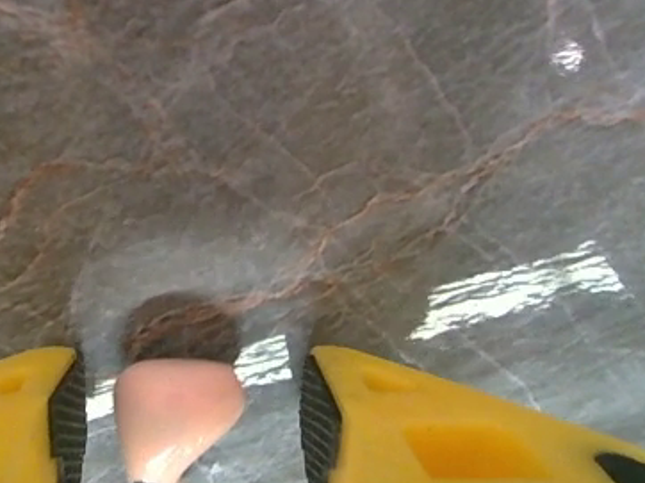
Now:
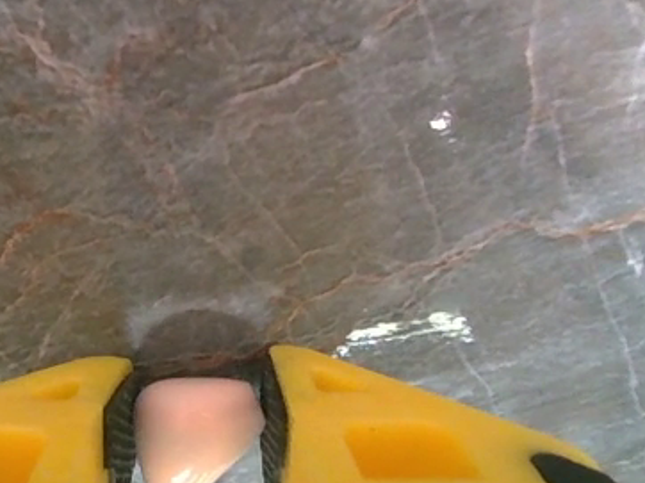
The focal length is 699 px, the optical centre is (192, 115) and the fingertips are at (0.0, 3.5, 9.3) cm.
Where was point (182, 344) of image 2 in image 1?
[212, 287]
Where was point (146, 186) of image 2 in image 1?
[136, 124]
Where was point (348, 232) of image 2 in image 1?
[363, 147]
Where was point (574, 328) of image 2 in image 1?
out of view
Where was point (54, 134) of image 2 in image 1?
[30, 83]
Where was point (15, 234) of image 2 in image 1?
[18, 191]
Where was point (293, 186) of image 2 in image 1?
[290, 104]
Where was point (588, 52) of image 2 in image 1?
out of view
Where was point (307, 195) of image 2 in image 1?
[308, 112]
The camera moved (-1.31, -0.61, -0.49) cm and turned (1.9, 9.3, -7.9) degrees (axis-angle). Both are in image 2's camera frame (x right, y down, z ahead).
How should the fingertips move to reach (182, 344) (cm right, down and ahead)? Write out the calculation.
Match in image 1: (212, 287)
Lens distortion: small
With the camera's turn undone = (212, 287) rotated by (-1.9, -9.3, 7.9) degrees = (72, 307)
Disparity in x = 72 - 182 = -110 px
Pixels from centre = 72 - 192 = -120 px
Depth = (focal length * move right - pixels from centre * move ahead) / disparity = (699 * (-1.31) - (-120) * (-0.49)) / (-110) = (-915.69 - 58.8) / (-110) = -974.49 / (-110) = 8.9 cm
Right of the camera = (x - centre x) * depth / focal length = (182 - 192) * 8.9 / 699 = -0.1 cm
Down from the camera = (y - centre y) * depth / focal length = (344 - 115) * 8.9 / 699 = 2.9 cm
From the fingertips = (right, down, depth) - fingertips = (-0.1, 2.9, 8.9) - (0.0, 3.5, 9.3) = (-0.1, -0.6, -0.4) cm
Between the fingers? yes
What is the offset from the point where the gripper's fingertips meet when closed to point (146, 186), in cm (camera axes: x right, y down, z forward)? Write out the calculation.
Match in image 1: (136, 124)
Lens distortion: small
With the camera's turn undone = (136, 124) rotated by (-1.9, -9.3, 7.9) degrees = (17, 132)
Disparity in x = 17 - 146 = -129 px
Pixels from centre = 17 - 192 = -175 px
Depth = (focal length * move right - pixels from centre * move ahead) / disparity = (699 * (-1.31) - (-175) * (-0.49)) / (-129) = (-915.69 - 85.75) / (-129) = -1001.44 / (-129) = 7.8 cm
Right of the camera = (x - centre x) * depth / focal length = (146 - 192) * 7.8 / 699 = -0.5 cm
Down from the camera = (y - centre y) * depth / focal length = (186 - 115) * 7.8 / 699 = 0.8 cm
From the fingertips = (right, down, depth) - fingertips = (-0.5, 0.8, 7.8) - (0.0, 3.5, 9.3) = (-0.5, -2.7, -1.5) cm
Between the fingers? no
